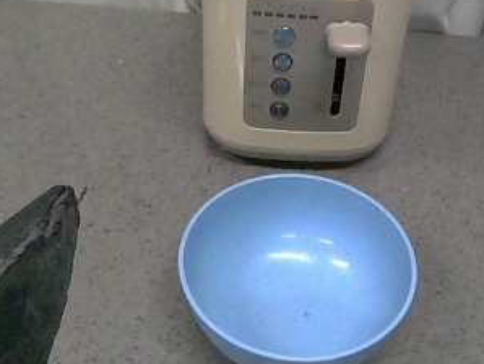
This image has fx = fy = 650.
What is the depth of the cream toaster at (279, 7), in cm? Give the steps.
Real size ~ 14.5 cm
Edges: (202, 7), (410, 7)
Size in pixels = 410 - 202 = 208 px
Depth = focal length * real size / size in pixels = 650 * 14.5 / 208 = 45.3 cm
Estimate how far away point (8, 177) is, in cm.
49.5
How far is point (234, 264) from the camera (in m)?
0.415
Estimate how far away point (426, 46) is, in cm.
70.6
